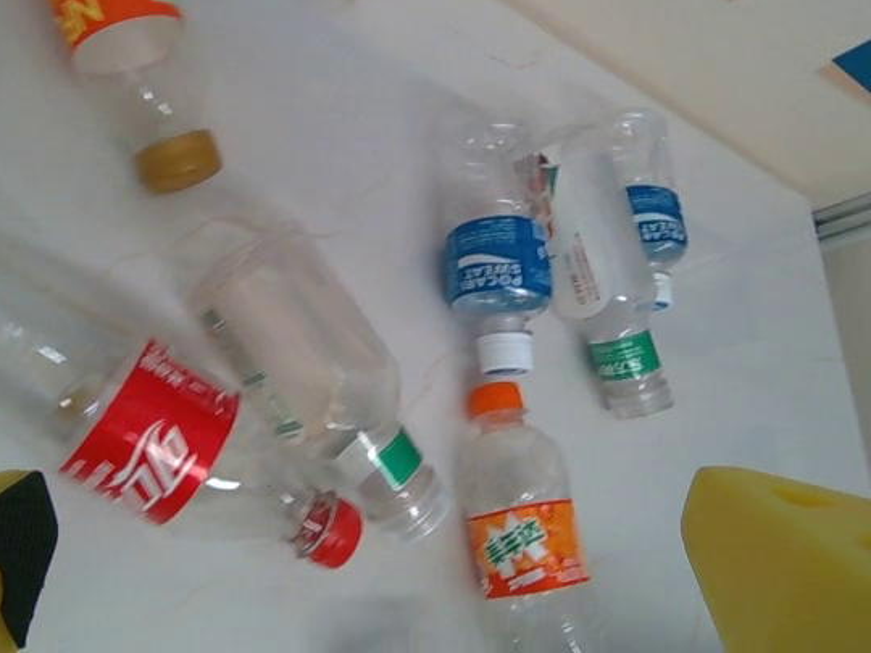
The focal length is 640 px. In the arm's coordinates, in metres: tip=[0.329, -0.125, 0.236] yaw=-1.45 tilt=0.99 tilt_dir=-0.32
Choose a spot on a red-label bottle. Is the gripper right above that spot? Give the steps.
Red-label bottle: pixel (154, 429)
Going straight down, the gripper lands at: (81, 527)
Error right in the image ≈ 0.010 m
Error up in the image ≈ 0.032 m
Image right, in the arm's axes = (cos(yaw), sin(yaw)) = (cos(-1.45), sin(-1.45)) = (0.121, -0.993)
Image up, in the arm's axes = (-sin(yaw), cos(yaw)) = (0.993, 0.121)
Move = error right * image right + error up * image up = 0.010 * (0.121, -0.993) + 0.032 * (0.993, 0.121) = (0.033, -0.006) m
Target = tip + move = (0.329, -0.125) + (0.033, -0.006) = (0.362, -0.131) m
Distance to move = sqrt(0.033^2 + (-0.006)^2) = 0.034 m
Lined up (within 0.02 m)? 0.034 >= 0.02, so no
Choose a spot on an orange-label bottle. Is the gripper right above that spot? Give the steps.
Orange-label bottle: pixel (525, 532)
Going straight down, the gripper lands at: (81, 527)
Error right in the image ≈ 0.207 m
Error up in the image ≈ -0.003 m
Image right, in the arm's axes = (cos(yaw), sin(yaw)) = (cos(-1.45), sin(-1.45)) = (0.121, -0.993)
Image up, in the arm's axes = (-sin(yaw), cos(yaw)) = (0.993, 0.121)
Move = error right * image right + error up * image up = 0.207 * (0.121, -0.993) + (-0.003) * (0.993, 0.121) = (0.022, -0.206) m
Target = tip + move = (0.329, -0.125) + (0.022, -0.206) = (0.351, -0.331) m
Distance to move = sqrt(0.022^2 + (-0.206)^2) = 0.207 m
Lined up (within 0.02 m)? 0.207 >= 0.02, so no
